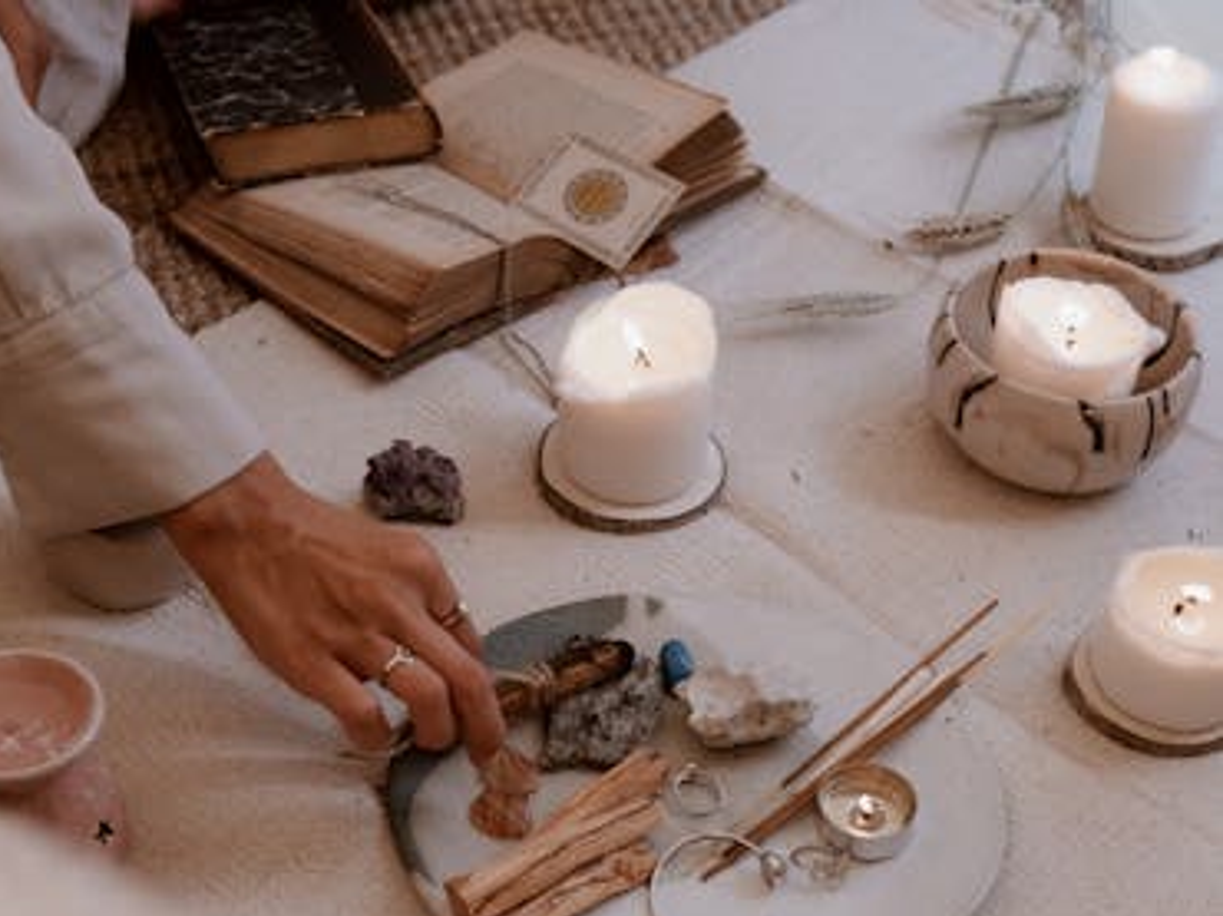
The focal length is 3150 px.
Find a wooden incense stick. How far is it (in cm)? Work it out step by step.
Position in the image: (854, 755)
Edge pixels: (702, 877), (986, 653)
Size in pixels = √((986 - 702)² + (877 - 653)²) = 362 px
True size ≈ 13.5 cm
Distance = focal length × true size / size in pixels = 3150 × 13.5 / 362 = 117.5 cm
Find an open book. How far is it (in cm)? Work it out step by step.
Position in the image: (464, 200)
Edge pixels: (259, 286), (722, 100)
Size in pixels = √((722 - 259)² + (286 - 100)²) = 499 px
True size ≈ 22.6 cm
Distance = focal length × true size / size in pixels = 3150 × 22.6 / 499 = 142.7 cm
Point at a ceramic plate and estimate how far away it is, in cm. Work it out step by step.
Position in the image: (738, 901)
Edge pixels: (388, 801), (1003, 854)
Size in pixels = √((1003 - 388)² + (854 - 801)²) = 617 px
True size ≈ 22.6 cm
Distance = focal length × true size / size in pixels = 3150 × 22.6 / 617 = 115.4 cm
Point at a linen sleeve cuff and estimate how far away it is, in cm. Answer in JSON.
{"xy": [104, 411], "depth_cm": 114.7}
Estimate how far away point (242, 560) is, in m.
1.163
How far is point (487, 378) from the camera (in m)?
1.391
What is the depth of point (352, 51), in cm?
150.5
